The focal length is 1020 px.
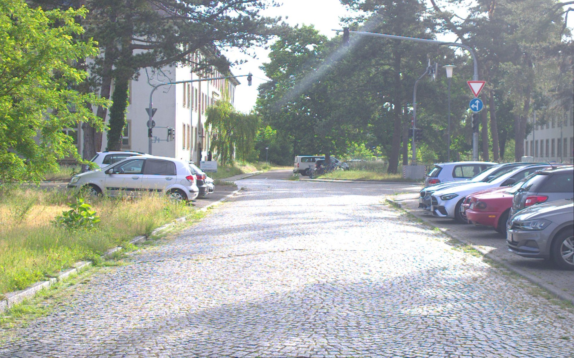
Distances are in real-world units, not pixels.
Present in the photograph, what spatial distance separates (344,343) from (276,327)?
0.94 metres

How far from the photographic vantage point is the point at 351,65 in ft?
236

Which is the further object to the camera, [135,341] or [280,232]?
[280,232]

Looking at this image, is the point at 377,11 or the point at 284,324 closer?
the point at 284,324

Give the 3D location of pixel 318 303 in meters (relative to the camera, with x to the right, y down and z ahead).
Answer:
(0.35, 1.33, 10.69)

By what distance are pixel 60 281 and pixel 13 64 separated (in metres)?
16.8

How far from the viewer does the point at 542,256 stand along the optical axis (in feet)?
48.6

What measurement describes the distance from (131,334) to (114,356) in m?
1.12

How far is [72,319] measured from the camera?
9.88m

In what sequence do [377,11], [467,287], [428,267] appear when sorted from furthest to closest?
[377,11], [428,267], [467,287]

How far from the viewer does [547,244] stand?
14711 mm

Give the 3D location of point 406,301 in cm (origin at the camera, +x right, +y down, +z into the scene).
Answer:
(132, 136, 1111)

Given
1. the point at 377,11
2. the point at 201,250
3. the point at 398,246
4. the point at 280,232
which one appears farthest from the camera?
the point at 377,11

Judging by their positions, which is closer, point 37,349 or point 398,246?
point 37,349

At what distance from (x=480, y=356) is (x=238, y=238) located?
1157 cm

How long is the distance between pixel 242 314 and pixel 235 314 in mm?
70

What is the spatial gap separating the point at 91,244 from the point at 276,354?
26.7 feet

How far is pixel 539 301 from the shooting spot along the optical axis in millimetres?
11900

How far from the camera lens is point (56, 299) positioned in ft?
37.8

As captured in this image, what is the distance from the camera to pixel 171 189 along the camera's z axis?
1163 inches

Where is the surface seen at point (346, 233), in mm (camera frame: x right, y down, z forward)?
(1235, 1149, 20527)

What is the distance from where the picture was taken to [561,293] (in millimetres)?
12544

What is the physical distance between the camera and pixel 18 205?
25899 mm
